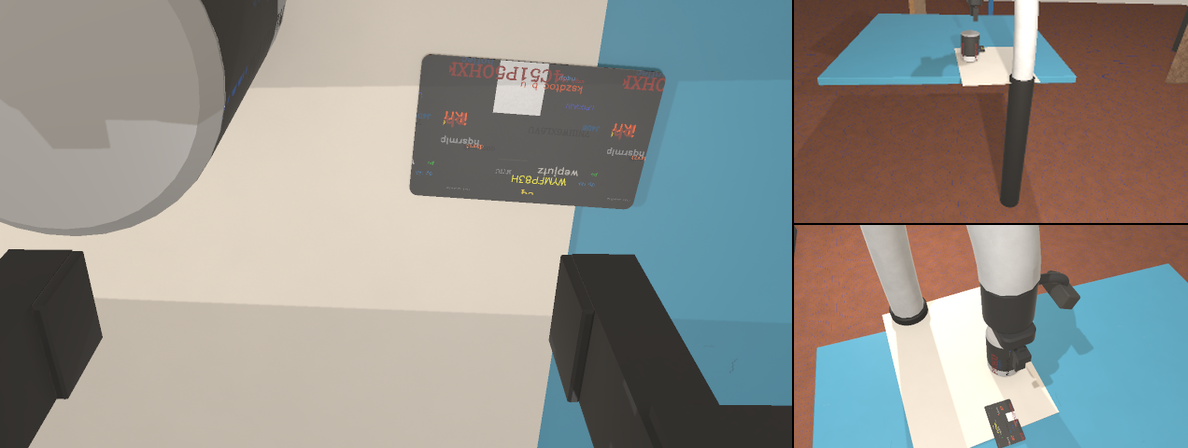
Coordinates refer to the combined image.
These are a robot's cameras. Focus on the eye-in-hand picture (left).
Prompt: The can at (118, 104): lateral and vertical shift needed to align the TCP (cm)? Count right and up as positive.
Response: [-4.3, 1.8]

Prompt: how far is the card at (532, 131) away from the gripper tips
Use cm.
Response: 16.5

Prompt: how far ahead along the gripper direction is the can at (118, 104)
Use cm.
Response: 4.1

